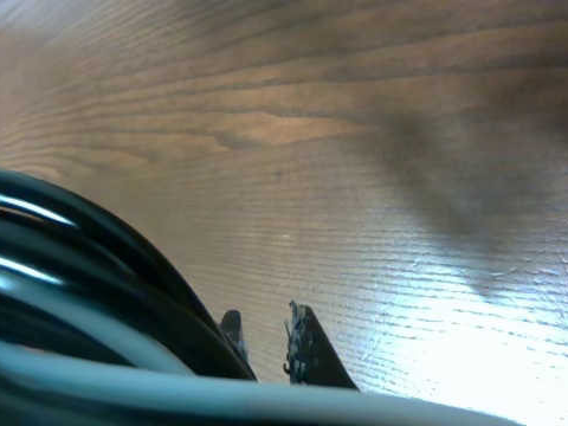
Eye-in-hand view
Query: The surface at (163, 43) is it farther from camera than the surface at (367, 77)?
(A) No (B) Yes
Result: B
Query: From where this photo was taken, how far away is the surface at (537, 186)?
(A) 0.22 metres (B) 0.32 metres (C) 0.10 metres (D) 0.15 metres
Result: D
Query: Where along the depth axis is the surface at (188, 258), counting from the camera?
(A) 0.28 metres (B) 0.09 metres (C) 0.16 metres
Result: A
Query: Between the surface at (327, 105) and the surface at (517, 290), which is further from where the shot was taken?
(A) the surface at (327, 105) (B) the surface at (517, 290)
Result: A
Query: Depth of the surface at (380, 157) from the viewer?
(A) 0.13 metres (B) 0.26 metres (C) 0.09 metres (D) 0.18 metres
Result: D
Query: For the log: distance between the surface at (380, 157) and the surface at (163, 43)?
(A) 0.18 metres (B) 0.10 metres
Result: A
